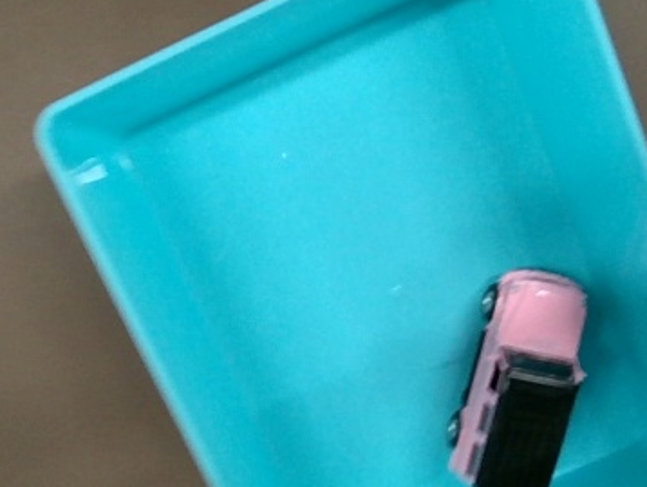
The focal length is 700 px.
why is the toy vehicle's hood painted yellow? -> it's not yellow, the hood is pink
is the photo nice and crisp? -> no, it's a bit soft and blurry
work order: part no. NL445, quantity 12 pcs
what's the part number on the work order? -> the part number is NL445.
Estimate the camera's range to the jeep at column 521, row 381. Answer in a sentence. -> I'd say 37.7 cm.
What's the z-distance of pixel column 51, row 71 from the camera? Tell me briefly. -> Approximately 39.2 cm.
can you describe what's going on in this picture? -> a turquoise plastic tray sits on a plain brown surface, seen from above. inside it, near the lower right, is a pink toy car with a black roof, partly cut off by the bottom of the photo.
